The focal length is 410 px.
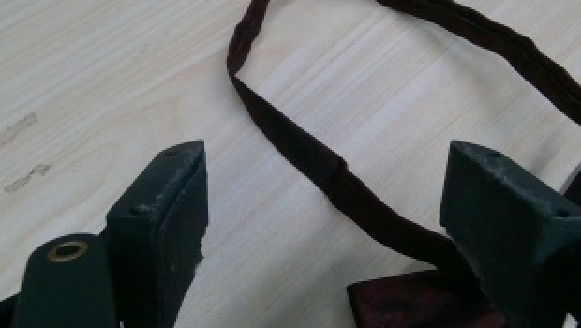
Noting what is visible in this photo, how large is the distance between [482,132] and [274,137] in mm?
84

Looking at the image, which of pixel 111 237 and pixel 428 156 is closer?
pixel 111 237

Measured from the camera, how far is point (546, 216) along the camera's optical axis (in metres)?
0.067

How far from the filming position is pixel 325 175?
0.154 metres

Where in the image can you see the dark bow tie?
(439, 321)

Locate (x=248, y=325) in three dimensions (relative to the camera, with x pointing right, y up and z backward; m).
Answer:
(-0.014, -0.053, -0.135)

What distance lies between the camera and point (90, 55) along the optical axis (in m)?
0.186

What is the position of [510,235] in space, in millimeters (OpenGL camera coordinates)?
(41, -13, -75)

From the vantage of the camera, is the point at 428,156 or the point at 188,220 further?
the point at 428,156

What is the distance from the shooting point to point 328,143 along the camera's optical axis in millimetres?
163

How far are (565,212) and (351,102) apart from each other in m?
0.110

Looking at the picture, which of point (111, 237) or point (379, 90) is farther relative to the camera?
point (379, 90)

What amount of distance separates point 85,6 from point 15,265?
0.127 m

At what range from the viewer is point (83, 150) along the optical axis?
0.165 meters

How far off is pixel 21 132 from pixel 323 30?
0.139 m

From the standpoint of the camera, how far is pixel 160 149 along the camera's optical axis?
16.4cm

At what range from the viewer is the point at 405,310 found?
132mm

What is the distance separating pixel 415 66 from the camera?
17.7 cm
